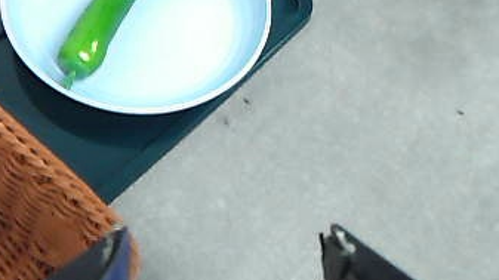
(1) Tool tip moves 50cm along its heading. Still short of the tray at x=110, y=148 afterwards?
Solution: Nope.
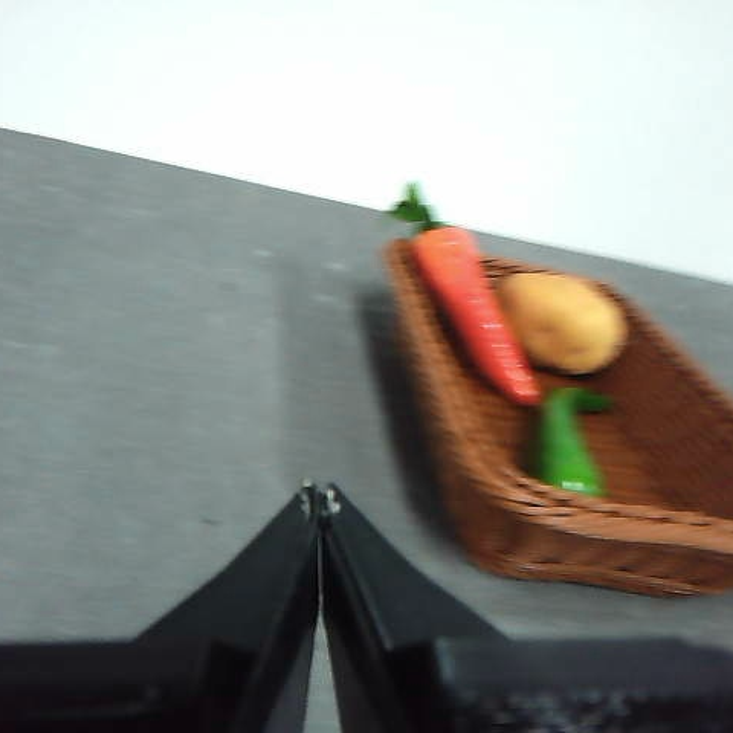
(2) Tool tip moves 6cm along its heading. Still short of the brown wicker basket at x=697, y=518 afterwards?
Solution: Yep.
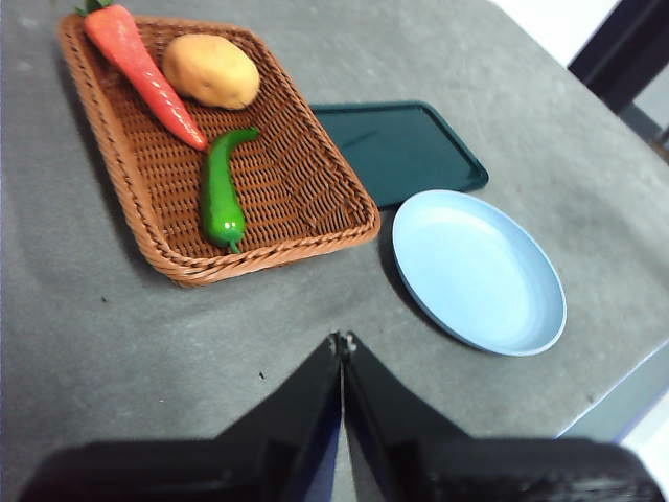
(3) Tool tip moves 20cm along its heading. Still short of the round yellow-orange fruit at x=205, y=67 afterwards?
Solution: Yep.
